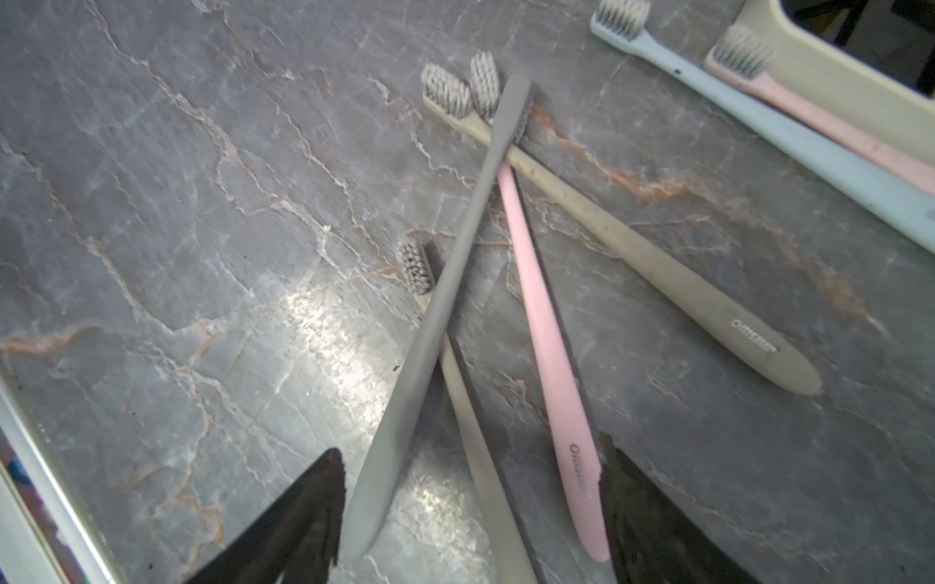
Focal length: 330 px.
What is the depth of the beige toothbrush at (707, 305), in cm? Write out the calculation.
Real span ~ 14.4 cm
Opposite edges: (507, 150), (819, 392)
Apparent span = sqrt((819 - 507)**2 + (392 - 150)**2) = 395 px
Depth = focal length * real span / apparent span = 330 * 14.4 / 395 = 12.0 cm
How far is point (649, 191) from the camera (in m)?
0.136
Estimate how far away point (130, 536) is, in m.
0.136
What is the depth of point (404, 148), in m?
0.142
